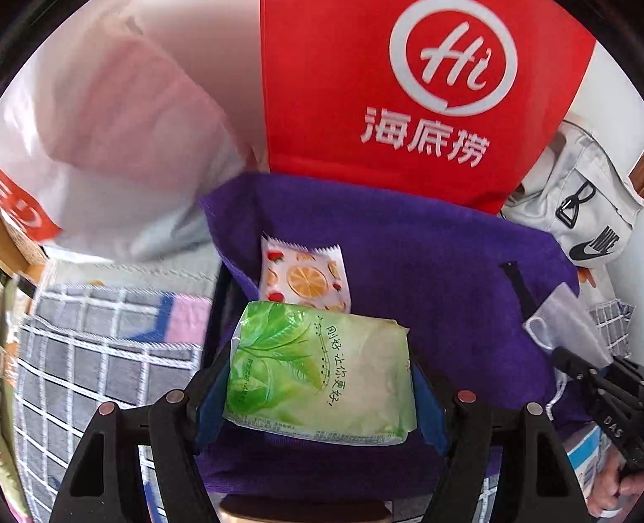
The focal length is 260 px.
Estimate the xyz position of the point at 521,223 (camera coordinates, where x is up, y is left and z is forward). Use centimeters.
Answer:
(4.9, -23.2, 23.2)

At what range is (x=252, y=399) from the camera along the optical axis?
0.261 feet

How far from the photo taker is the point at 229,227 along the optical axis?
15.4 cm

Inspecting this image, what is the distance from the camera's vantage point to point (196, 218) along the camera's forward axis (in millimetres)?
166

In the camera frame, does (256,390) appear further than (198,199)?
No

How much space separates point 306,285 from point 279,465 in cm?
11.4

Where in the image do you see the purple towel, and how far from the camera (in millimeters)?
(429, 272), 198 millimeters

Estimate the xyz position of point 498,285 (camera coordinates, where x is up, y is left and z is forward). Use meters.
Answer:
(-0.020, -0.168, 0.201)

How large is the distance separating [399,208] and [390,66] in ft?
0.368

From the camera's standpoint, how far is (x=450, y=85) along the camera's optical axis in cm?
11.6

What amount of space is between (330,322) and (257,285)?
0.207 ft

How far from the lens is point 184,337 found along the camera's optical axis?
0.154 m

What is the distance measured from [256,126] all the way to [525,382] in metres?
0.320

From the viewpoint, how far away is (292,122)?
0.155 metres

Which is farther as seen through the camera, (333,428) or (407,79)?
(407,79)

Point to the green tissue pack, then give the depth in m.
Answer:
(320, 372), 0.088 m

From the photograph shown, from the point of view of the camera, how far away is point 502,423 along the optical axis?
0.176 ft

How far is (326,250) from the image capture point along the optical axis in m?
0.196

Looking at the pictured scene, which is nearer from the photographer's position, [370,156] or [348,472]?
[348,472]
